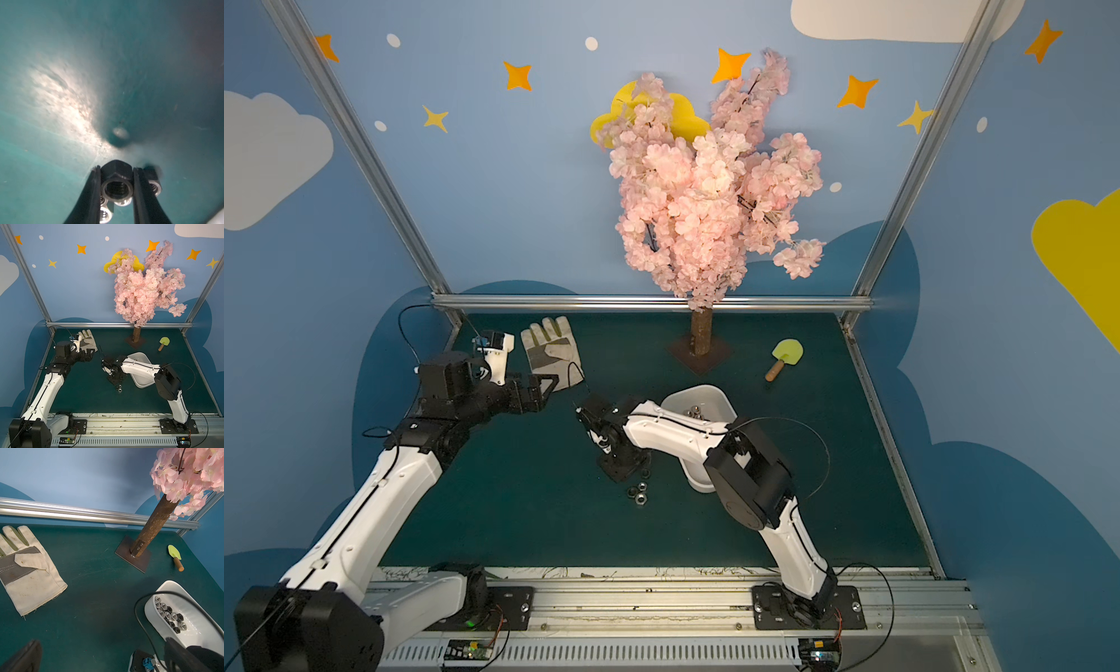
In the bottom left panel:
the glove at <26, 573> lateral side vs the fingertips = left
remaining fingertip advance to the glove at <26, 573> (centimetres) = 22.2
